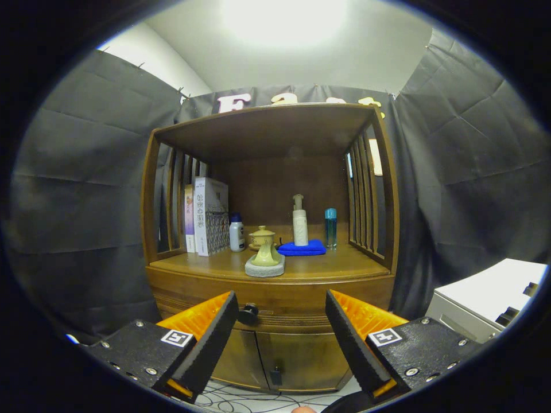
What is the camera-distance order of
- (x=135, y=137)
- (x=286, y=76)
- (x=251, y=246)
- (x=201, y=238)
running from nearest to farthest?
(x=201, y=238) → (x=251, y=246) → (x=135, y=137) → (x=286, y=76)

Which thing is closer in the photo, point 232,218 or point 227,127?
point 227,127

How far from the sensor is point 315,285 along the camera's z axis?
29.9 centimetres

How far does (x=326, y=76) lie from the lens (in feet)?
5.96

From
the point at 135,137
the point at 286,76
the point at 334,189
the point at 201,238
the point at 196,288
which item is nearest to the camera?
the point at 196,288

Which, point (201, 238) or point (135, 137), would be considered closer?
point (201, 238)

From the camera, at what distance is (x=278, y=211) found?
683 mm

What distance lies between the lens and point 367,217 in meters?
0.43

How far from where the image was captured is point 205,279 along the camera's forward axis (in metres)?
0.33

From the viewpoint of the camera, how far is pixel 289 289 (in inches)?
11.99

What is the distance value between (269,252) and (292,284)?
83 millimetres

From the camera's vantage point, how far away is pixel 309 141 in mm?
535

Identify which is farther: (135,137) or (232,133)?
(135,137)

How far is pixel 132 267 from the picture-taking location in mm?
756

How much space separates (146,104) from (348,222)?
1.49 meters

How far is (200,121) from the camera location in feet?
1.28

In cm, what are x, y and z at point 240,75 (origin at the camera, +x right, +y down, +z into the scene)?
(-55.8, -234.1, 219.0)

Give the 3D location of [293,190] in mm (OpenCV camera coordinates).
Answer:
(64, -66, 682)

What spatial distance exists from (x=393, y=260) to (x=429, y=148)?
42.15 inches

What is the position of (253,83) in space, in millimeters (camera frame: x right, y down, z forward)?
(-323, -2017, 2119)

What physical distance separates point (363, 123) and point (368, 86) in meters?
2.01

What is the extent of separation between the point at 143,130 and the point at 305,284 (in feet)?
4.39

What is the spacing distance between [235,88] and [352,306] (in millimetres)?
1899
